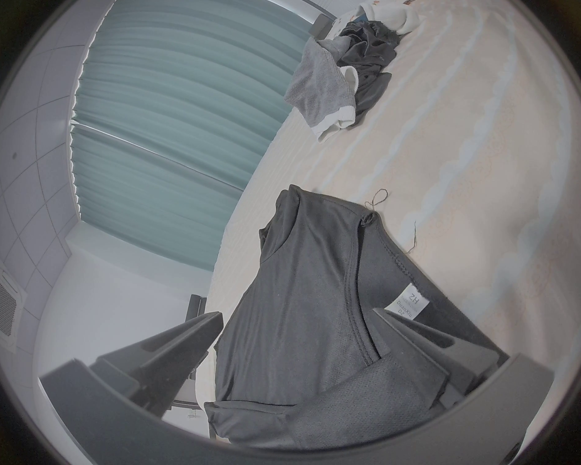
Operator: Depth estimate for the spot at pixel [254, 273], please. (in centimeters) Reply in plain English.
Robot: The distance between the lens and the spot at pixel [254, 273] is 37.8 cm.
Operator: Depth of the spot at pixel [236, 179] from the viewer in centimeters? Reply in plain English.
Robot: In this image, the depth of the spot at pixel [236, 179] is roughly 161.7 cm.
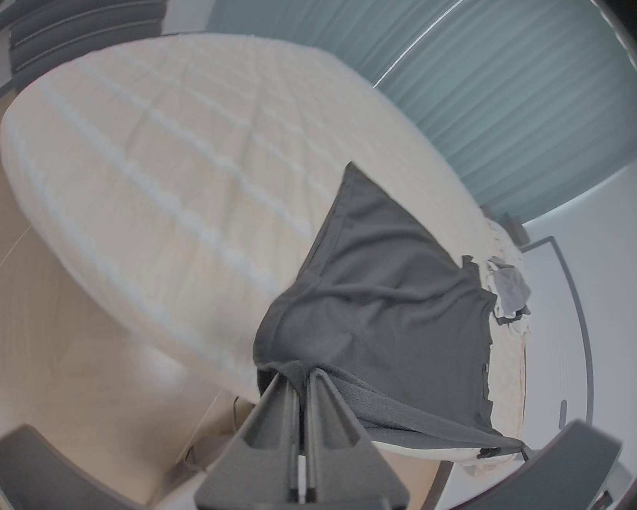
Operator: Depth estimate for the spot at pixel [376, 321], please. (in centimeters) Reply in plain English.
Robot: The distance between the lens and the spot at pixel [376, 321] is 20.5 cm.
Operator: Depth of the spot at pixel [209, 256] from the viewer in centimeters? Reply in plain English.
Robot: In this image, the depth of the spot at pixel [209, 256] is roughly 14.8 cm.
